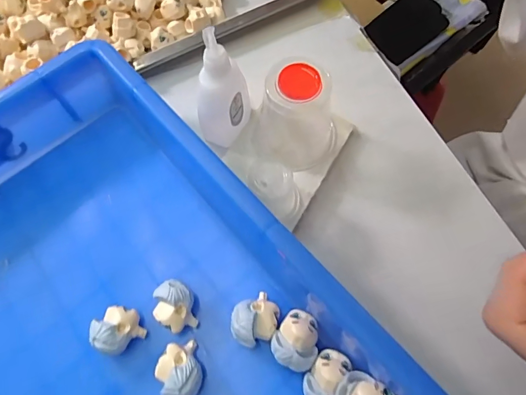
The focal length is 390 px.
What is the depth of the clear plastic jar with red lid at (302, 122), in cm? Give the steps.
Edges: (297, 59), (297, 171)
True size ≈ 7.4 cm
Size in pixels = 171 - 59 = 112 px
Distance = focal length × true size / size in pixels = 390 × 7.4 / 112 = 25.8 cm
